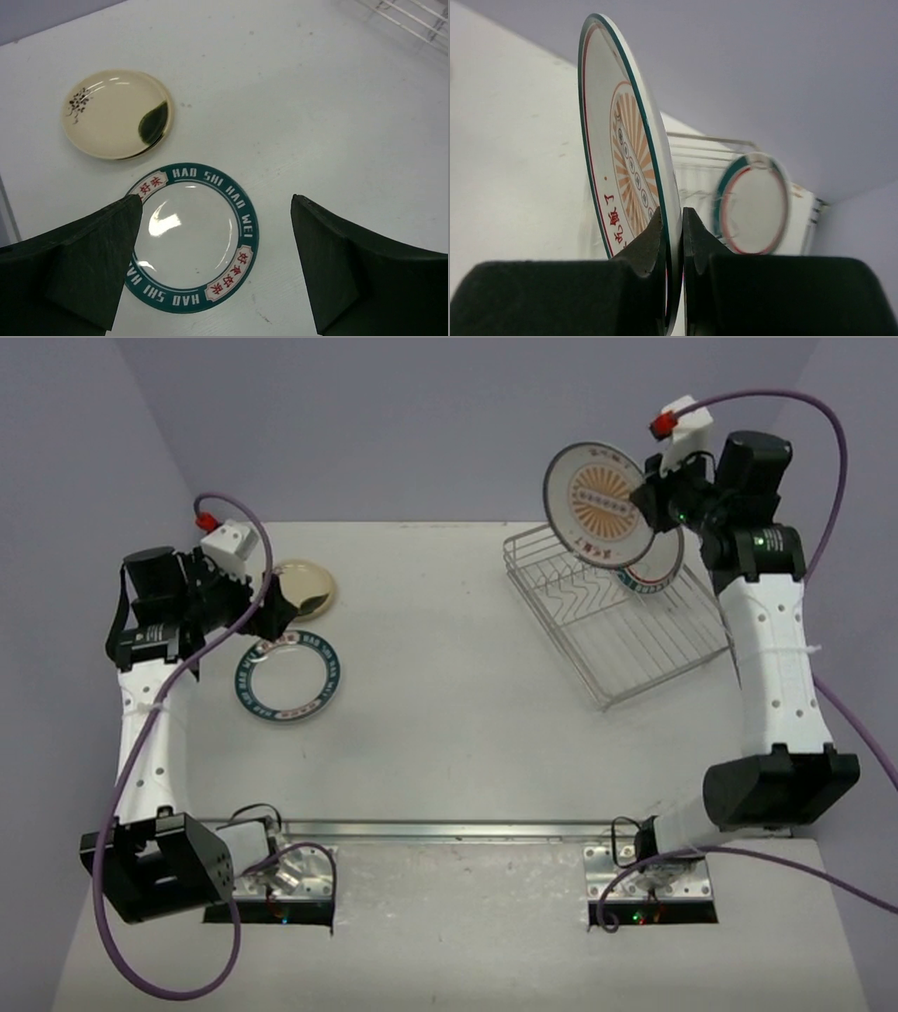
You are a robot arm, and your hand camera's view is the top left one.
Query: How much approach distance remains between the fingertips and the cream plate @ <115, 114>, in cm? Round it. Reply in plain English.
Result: Along where the gripper points, the separation between its tips and the cream plate @ <115, 114> is 25 centimeters.
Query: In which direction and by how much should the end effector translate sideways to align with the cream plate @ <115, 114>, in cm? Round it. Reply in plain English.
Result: The sideways correction needed to align the end effector with the cream plate @ <115, 114> is 16 centimeters to the left.
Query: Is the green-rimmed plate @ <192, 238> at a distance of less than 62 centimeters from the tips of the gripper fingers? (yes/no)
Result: yes
